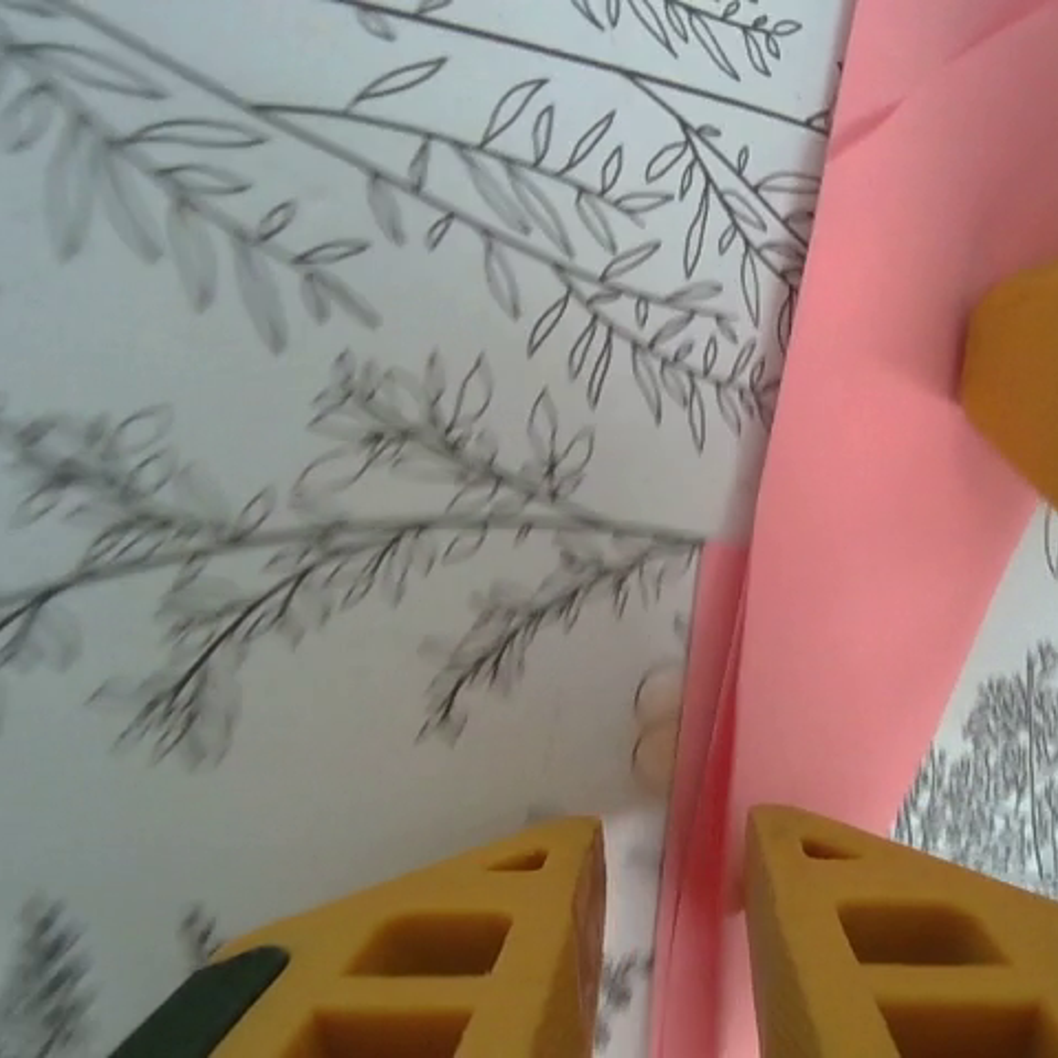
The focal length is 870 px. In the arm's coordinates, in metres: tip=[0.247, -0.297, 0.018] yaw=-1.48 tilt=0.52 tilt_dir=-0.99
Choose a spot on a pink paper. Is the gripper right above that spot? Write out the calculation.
Pink paper: pixel (1015, 133)
Where the gripper would land: (640, 815)
Error right in the image ≈ 0.049 m
Error up in the image ≈ 0.077 m
Image right, in the arm's axes = (cos(yaw), sin(yaw)) = (cos(-1.48), sin(-1.48)) = (0.091, -0.996)
Image up, in the arm's axes = (-sin(yaw), cos(yaw)) = (0.996, 0.091)
Move = error right · image right + error up · image up = 0.049 · (0.091, -0.996) + 0.077 · (0.996, 0.091) = (0.081, -0.042) m
New position = tip + move = (0.247, -0.297) + (0.081, -0.042) = (0.328, -0.339) m
Distance to move = √(0.081² + (-0.042)²) = 0.091 m
Lined up (within 0.02 m)? 0.091 ≥ 0.02, so no
